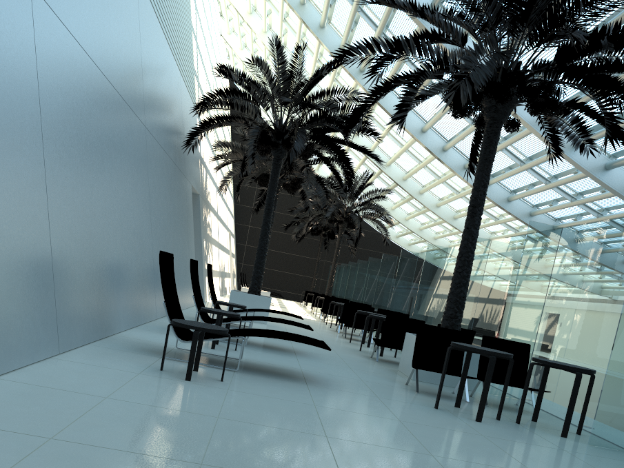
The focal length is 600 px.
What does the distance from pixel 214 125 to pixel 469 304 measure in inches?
287

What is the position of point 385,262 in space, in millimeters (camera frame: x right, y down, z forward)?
(2470, 956, 20423)

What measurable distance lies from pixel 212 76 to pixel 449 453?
2378 cm

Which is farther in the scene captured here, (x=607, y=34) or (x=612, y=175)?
(x=612, y=175)

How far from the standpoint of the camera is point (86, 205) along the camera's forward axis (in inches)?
269

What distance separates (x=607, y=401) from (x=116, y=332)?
5.86 metres

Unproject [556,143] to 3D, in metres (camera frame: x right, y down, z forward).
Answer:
(4.34, -1.56, 11.33)

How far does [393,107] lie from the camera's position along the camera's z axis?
21.6 metres

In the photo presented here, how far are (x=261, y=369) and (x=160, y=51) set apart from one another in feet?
27.2

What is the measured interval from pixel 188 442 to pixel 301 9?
2003 centimetres

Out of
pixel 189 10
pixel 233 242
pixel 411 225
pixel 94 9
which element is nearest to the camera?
pixel 94 9

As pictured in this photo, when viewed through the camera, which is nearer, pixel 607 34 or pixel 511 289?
pixel 607 34

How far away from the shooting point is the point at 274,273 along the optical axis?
39.6 m

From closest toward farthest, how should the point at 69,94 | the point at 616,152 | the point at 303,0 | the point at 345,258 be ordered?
the point at 69,94
the point at 616,152
the point at 303,0
the point at 345,258

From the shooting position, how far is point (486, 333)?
11.0m

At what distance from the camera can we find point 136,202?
374 inches

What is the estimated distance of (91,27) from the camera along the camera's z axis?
770 cm

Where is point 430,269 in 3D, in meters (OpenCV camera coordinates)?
(2.87, 0.87, 14.75)

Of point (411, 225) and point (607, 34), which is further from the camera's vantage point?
point (411, 225)

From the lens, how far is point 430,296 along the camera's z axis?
14706 millimetres

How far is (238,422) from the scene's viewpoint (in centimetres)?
421

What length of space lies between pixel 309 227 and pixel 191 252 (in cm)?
2192

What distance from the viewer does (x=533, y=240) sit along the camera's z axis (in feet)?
30.0
